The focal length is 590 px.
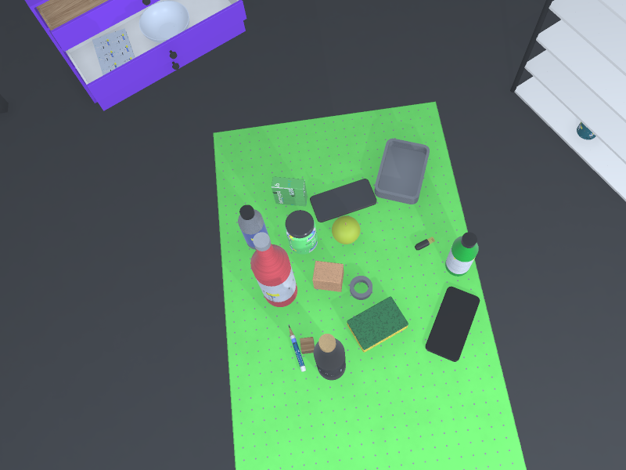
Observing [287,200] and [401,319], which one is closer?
[401,319]

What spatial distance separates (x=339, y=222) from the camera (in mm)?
1317

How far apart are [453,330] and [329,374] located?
0.950ft

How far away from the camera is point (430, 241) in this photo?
1.334 m

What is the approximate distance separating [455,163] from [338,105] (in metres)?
0.508

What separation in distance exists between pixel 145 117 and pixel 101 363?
974 millimetres

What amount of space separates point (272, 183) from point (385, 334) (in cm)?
41.4

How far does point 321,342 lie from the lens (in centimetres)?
103.9

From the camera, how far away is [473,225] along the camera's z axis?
2084 mm

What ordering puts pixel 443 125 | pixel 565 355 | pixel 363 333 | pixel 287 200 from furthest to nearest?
pixel 443 125, pixel 565 355, pixel 287 200, pixel 363 333

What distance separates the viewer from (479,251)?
204.7 cm

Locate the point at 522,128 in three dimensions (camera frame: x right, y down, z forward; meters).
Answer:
(0.789, -0.403, 2.224)

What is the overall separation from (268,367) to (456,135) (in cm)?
133.4

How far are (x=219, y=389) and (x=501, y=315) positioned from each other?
37.83 inches

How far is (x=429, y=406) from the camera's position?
3.960 feet

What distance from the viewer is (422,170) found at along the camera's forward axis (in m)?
1.384

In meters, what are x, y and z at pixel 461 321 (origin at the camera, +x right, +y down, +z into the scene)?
(0.317, 0.185, 1.262)

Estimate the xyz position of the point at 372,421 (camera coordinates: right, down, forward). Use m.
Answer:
(0.120, 0.379, 1.203)

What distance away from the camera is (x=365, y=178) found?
4.621 ft

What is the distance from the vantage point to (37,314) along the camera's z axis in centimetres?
206.0

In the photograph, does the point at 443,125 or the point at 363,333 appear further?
the point at 443,125

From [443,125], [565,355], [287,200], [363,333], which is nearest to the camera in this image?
[363,333]

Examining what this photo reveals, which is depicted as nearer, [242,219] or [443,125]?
[242,219]
